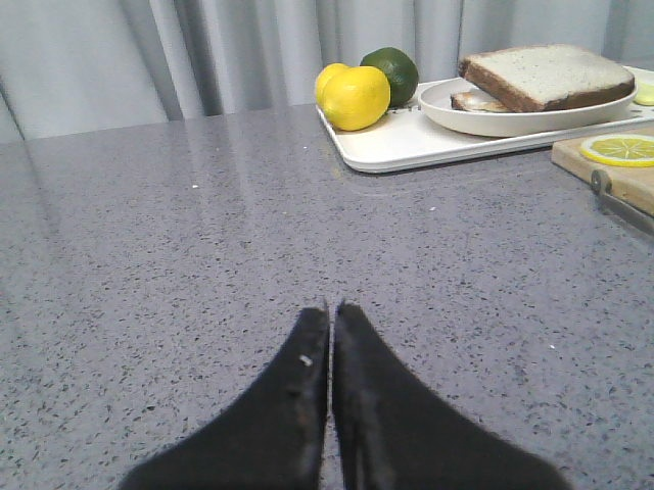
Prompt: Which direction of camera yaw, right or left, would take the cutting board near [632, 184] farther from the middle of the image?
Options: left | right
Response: left

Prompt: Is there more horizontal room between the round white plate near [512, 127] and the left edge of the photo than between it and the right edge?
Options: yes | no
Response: yes

